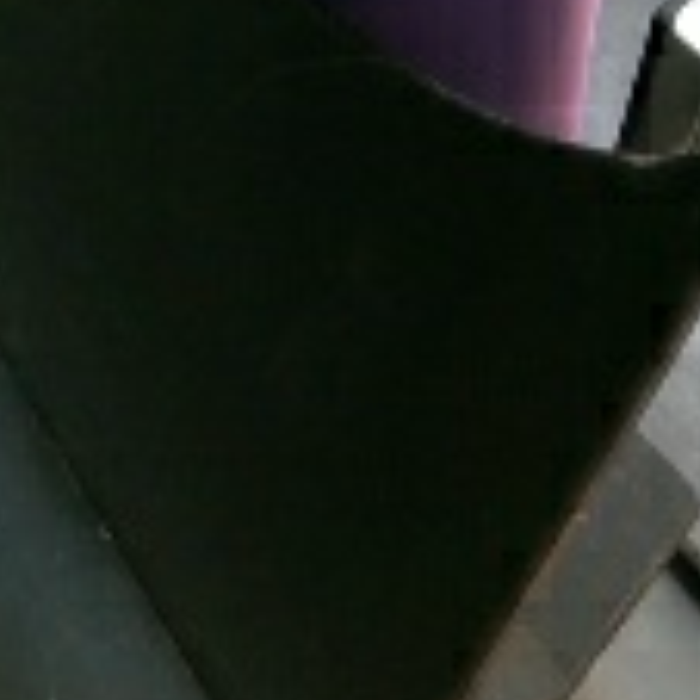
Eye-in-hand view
<question>What's the camera's distance to the point at x=603, y=325?
(A) 98 millimetres
(B) 56 millimetres</question>
<answer>(A)</answer>
<question>What's the camera's distance to the point at x=157, y=690?
(A) 177 millimetres
(B) 72 millimetres
(C) 112 millimetres</question>
<answer>(C)</answer>
<question>What's the camera's distance to the point at x=3, y=300?
(A) 77 millimetres
(B) 139 millimetres</question>
<answer>(B)</answer>
<question>What's the camera's distance to the point at x=672, y=170?
(A) 188 millimetres
(B) 25 millimetres
(C) 95 millimetres
(D) 48 millimetres</question>
<answer>(C)</answer>
<question>What's the camera's distance to the point at x=634, y=380?
(A) 97 millimetres
(B) 190 millimetres</question>
<answer>(A)</answer>
<question>What's the camera's distance to the point at x=350, y=542?
(A) 29 millimetres
(B) 111 millimetres
(C) 57 millimetres</question>
<answer>(B)</answer>
<question>If I'm looking through this camera, how far away is the point at x=387, y=523?
(A) 109 millimetres
(B) 189 millimetres
(C) 63 millimetres</question>
<answer>(A)</answer>
